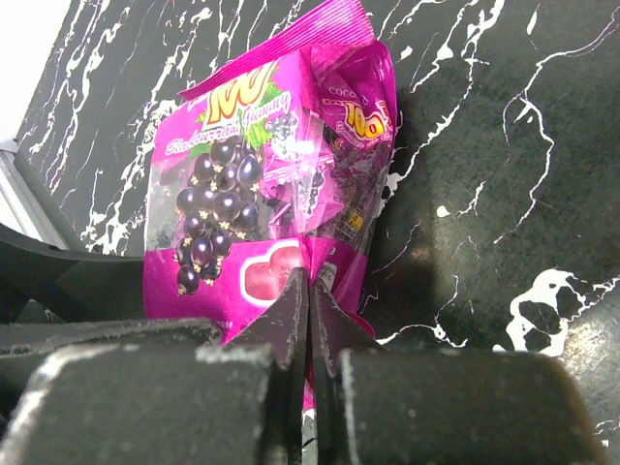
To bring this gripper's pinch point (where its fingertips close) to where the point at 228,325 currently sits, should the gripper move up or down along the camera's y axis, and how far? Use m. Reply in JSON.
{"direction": "down", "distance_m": 0.021}

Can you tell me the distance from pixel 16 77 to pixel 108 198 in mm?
271

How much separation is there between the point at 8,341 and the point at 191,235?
80 mm

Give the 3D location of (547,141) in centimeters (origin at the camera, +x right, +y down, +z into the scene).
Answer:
(10.2, -4.2, 16.5)

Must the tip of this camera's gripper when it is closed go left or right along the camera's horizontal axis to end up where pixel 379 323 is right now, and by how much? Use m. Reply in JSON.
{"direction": "right", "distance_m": 0.035}

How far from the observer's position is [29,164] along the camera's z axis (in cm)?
42.5

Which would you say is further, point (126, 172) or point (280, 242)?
point (126, 172)

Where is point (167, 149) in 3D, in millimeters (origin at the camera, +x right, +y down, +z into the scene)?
(-80, -47, 205)

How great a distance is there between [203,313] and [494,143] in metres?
0.157

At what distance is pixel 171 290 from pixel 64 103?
33.1 centimetres

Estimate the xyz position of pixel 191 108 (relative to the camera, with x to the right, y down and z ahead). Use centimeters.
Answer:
(-6.5, -6.8, 20.1)

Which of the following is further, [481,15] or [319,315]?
[481,15]

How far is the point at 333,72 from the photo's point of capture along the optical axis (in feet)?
0.528

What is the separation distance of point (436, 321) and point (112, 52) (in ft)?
1.235

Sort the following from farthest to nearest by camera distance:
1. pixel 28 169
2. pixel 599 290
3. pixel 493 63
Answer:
pixel 28 169
pixel 493 63
pixel 599 290

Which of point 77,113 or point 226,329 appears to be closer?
point 226,329

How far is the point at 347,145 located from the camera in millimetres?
152

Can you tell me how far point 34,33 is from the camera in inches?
17.58

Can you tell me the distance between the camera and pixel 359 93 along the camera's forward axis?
0.172 m

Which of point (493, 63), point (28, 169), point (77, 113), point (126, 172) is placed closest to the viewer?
point (493, 63)

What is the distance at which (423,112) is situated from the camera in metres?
0.195

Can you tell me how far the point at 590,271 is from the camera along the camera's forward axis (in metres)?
0.152

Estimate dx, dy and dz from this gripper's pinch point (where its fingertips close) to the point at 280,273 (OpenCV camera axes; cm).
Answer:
(-1.2, -0.4, 0.7)

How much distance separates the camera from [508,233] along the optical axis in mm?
169

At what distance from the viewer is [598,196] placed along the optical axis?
0.153 meters

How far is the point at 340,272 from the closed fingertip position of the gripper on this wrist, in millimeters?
15

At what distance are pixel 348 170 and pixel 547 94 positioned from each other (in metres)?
0.099
